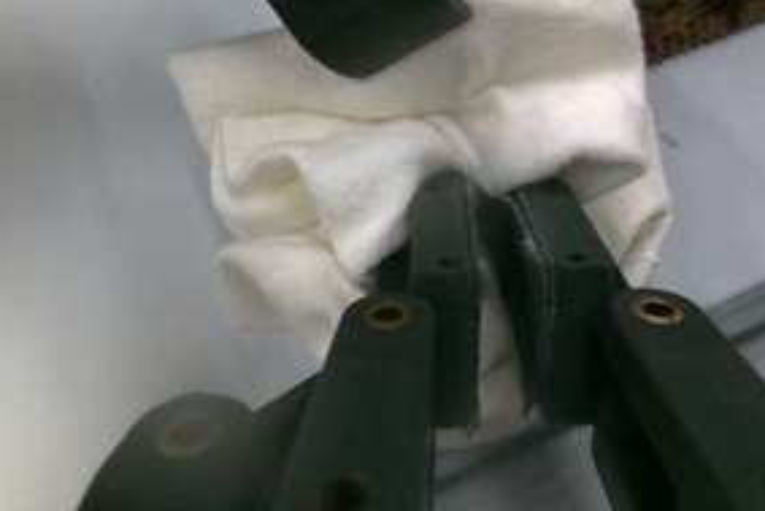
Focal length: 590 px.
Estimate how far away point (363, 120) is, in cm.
9.2
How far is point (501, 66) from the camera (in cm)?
8.8
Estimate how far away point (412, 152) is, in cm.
8.9
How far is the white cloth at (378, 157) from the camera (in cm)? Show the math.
Physical size ≈ 6.8 cm
Edge pixels: (212, 197), (643, 94)
Apparent size = √((643 - 212)² + (197 - 94)²) = 443 px
Distance = focal length · physical size / apparent size = 590 · 6.8 / 443 = 9.1 cm
